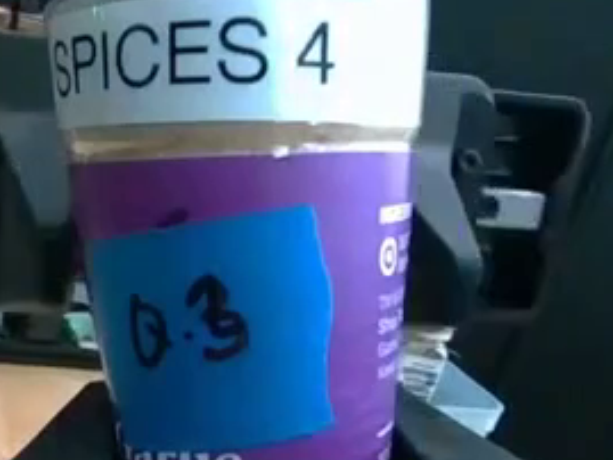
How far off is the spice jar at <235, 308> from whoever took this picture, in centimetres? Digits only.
7.6
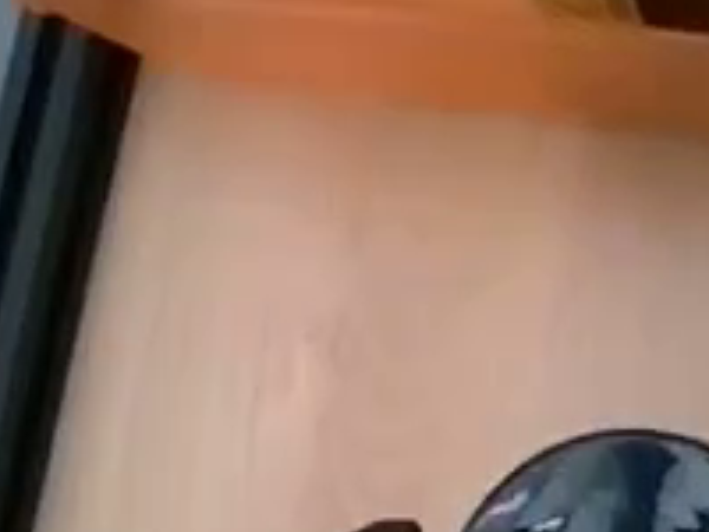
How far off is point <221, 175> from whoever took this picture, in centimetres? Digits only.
28.2
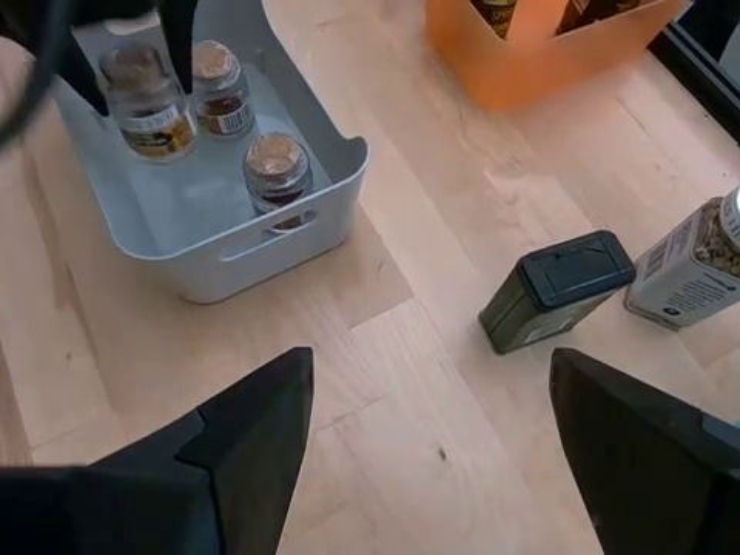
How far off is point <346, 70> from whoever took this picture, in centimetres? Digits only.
39.8
